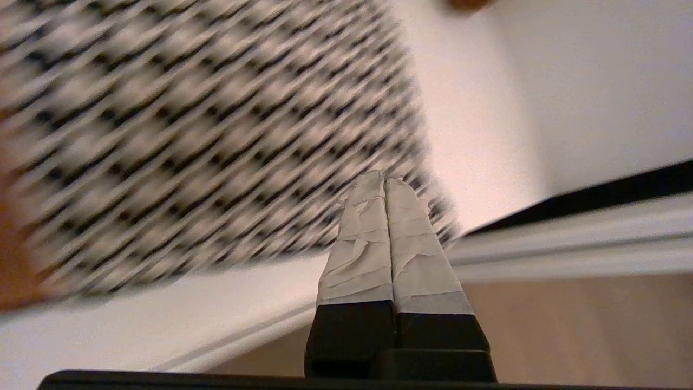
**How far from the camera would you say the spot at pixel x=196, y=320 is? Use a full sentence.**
Seen from the camera, the spot at pixel x=196, y=320 lies at a depth of 9.8 inches.

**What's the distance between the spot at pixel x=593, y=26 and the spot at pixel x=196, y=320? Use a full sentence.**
From the spot at pixel x=593, y=26 to the spot at pixel x=196, y=320 it is 19.2 inches.

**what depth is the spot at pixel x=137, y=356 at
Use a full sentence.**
The spot at pixel x=137, y=356 lies at roughly 9.0 inches from the camera.

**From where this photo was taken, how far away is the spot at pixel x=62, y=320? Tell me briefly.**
The depth of the spot at pixel x=62, y=320 is 8.5 inches.

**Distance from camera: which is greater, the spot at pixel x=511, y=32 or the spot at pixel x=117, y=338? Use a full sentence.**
Comparing the spot at pixel x=511, y=32 with the spot at pixel x=117, y=338, the object at greater depth is the spot at pixel x=511, y=32.

